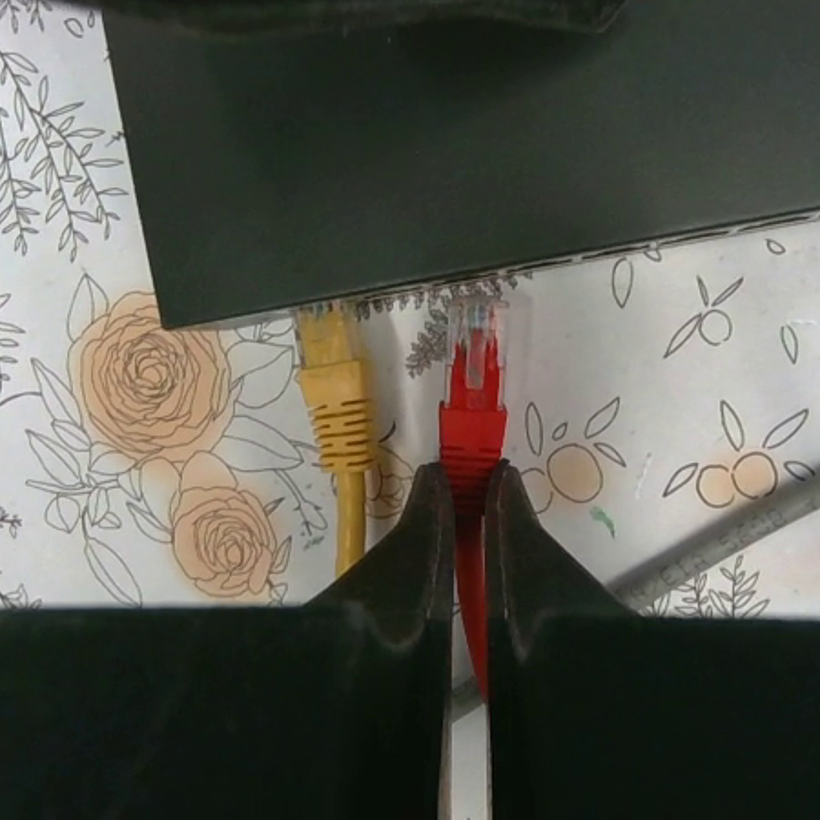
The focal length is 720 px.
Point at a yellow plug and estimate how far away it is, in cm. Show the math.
Pixel: (338, 374)
Opposite edges: (318, 440), (374, 435)
Apparent size = √((374 - 318)² + (440 - 435)²) = 56 px
Real size ≈ 1.1 cm
Depth = focal length · real size / apparent size = 720 · 1.1 / 56 = 14.1 cm
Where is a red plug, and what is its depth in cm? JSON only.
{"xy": [471, 414], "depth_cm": 14.0}
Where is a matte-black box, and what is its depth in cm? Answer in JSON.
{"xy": [769, 82], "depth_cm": 11.6}
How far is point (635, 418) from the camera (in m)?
0.149
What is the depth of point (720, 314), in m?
0.145
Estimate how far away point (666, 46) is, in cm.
11.8
